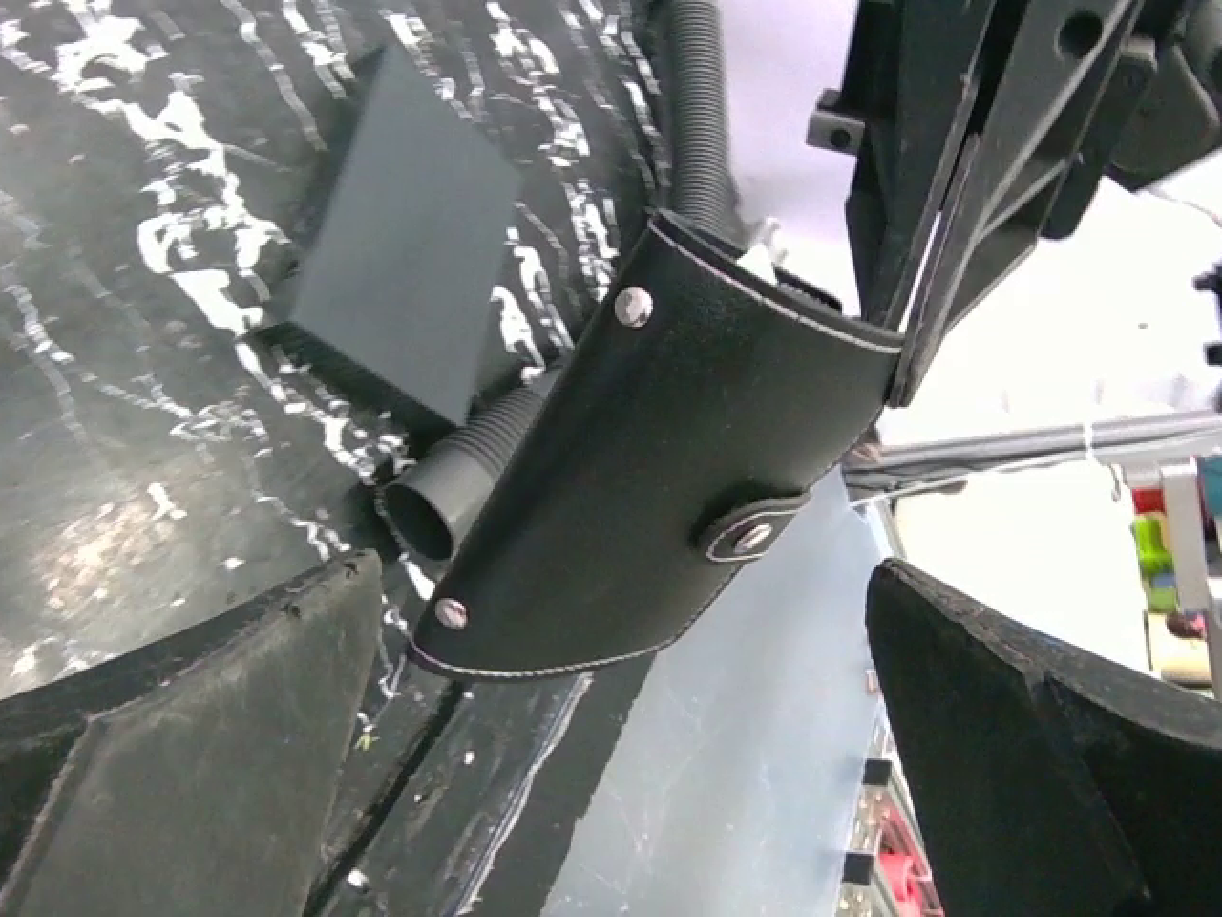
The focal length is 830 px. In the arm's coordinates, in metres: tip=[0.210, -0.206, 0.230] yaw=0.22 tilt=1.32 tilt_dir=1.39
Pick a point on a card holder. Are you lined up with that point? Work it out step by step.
Card holder: at (659, 478)
Going straight down, the gripper lands at: (452, 575)
Error right in the image ≈ 0.014 m
Error up in the image ≈ 0.018 m
Image right, in the arm's axes = (cos(yaw), sin(yaw)) = (cos(0.22), sin(0.22)) = (0.976, 0.218)
Image up, in the arm's axes = (-sin(yaw), cos(yaw)) = (-0.218, 0.976)
Move = error right × image right + error up × image up = 0.014 × (0.976, 0.218) + 0.018 × (-0.218, 0.976) = (0.010, 0.021) m
Goal = tip + move = (0.210, -0.206) + (0.010, 0.021) = (0.220, -0.185) m
Distance to move = √(0.010² + 0.021²) = 0.023 m
Lined up (within 0.02 m)? 0.023 ≥ 0.02, so no
